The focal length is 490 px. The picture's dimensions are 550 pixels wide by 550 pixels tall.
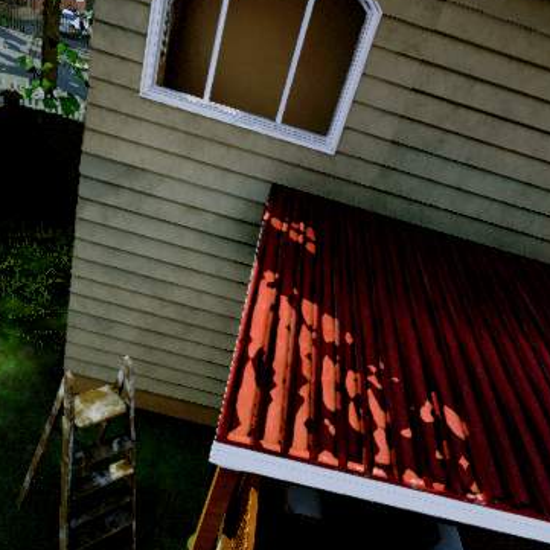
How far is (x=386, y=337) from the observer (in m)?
3.63

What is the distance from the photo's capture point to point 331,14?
7136 millimetres

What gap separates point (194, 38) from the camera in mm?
7369

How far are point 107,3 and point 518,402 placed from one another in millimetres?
4802

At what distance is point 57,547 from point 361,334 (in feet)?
12.7

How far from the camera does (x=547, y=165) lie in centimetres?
496

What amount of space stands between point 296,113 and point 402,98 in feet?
10.7

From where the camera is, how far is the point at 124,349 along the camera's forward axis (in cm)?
627

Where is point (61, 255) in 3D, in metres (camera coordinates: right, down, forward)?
(-4.17, -0.37, 9.56)

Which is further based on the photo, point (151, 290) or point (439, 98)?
point (151, 290)

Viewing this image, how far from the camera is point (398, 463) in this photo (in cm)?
269

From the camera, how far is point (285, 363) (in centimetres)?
313

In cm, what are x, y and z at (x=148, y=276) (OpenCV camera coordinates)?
(-149, 3, 577)

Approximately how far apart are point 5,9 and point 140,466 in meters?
32.6

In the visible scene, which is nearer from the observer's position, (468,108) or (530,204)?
(468,108)

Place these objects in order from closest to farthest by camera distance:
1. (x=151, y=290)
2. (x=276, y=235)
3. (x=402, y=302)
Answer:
(x=402, y=302) → (x=276, y=235) → (x=151, y=290)

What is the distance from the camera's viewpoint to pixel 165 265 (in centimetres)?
569

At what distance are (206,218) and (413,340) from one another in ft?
8.96

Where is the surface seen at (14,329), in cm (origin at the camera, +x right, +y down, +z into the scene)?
(-397, 85, 742)

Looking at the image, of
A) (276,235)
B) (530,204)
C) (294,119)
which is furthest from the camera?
(294,119)

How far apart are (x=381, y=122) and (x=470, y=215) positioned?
4.57 feet

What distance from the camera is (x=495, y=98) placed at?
15.4 ft
